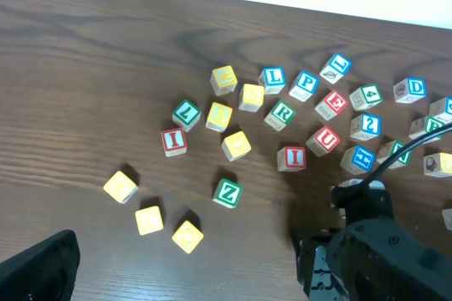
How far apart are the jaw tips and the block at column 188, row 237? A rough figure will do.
26 centimetres in a straight line.
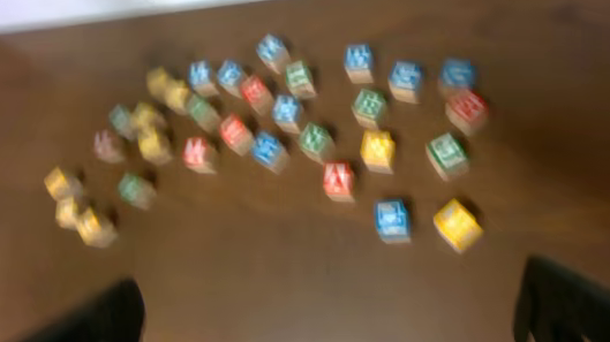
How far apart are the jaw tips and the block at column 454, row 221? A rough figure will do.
31 centimetres in a straight line.
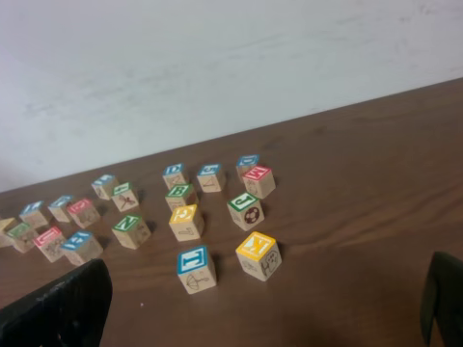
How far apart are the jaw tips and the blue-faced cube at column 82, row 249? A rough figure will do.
36 centimetres in a straight line.
